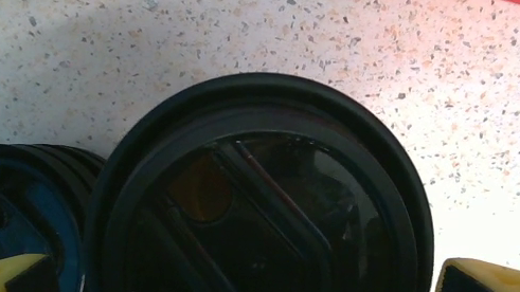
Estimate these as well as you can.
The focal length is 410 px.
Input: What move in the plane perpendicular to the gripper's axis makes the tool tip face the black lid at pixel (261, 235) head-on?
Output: right 4 mm; up 8 mm
